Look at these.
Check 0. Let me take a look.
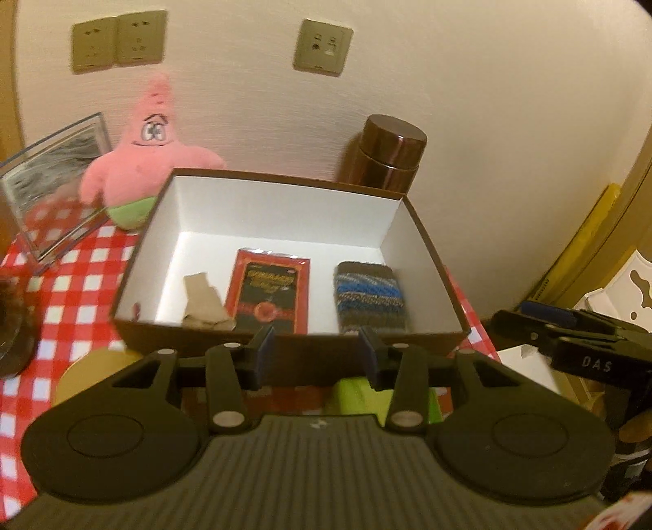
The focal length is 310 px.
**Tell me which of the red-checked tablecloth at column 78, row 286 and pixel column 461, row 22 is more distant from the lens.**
Pixel column 461, row 22

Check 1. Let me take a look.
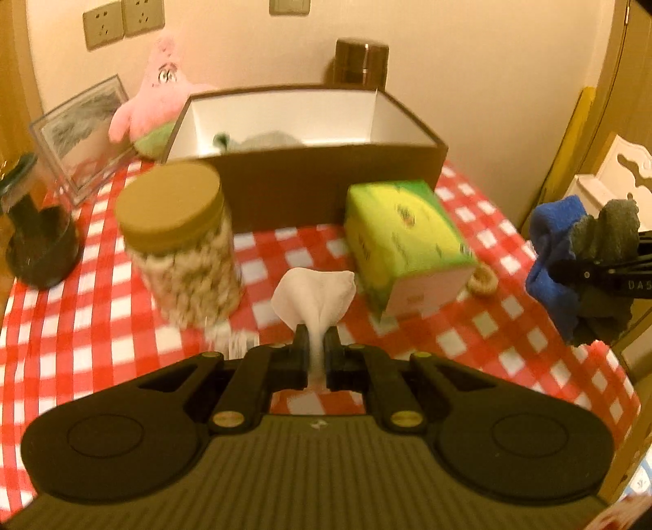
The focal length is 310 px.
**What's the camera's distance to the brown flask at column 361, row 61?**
Approximately 50.4 centimeters

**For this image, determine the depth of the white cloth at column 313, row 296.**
Approximately 15.1 centimeters

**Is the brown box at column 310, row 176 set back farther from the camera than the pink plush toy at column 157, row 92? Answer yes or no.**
No

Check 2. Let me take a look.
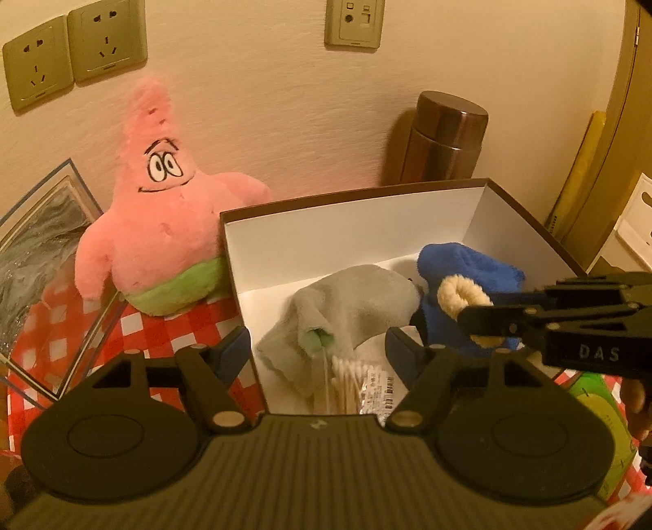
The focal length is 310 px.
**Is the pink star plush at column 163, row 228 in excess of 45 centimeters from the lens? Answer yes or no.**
No

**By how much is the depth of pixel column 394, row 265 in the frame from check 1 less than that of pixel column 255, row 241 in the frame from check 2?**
3.9 centimeters

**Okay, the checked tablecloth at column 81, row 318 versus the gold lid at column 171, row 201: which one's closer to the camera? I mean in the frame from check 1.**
The gold lid

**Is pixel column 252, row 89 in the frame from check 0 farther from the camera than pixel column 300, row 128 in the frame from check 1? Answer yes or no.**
No

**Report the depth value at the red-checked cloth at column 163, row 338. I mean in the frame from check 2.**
Approximately 29.3 centimeters

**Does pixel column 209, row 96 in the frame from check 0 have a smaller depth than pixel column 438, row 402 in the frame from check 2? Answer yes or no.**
No

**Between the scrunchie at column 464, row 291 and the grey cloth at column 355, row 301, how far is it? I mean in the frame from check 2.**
Approximately 13.8 centimeters

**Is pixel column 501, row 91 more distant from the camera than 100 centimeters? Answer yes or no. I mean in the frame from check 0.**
No

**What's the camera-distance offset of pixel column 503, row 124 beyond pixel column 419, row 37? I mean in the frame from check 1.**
Approximately 31.1 centimeters

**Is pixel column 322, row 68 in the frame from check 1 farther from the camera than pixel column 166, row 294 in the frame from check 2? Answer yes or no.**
Yes

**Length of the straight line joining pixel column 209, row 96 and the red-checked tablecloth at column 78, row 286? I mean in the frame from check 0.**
Approximately 35.9 centimeters

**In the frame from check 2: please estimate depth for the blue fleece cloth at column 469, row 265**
Approximately 29.4 centimeters

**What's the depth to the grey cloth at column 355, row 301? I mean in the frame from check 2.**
Approximately 30.6 centimeters

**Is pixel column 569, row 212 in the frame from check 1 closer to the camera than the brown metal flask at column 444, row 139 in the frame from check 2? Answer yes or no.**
Yes

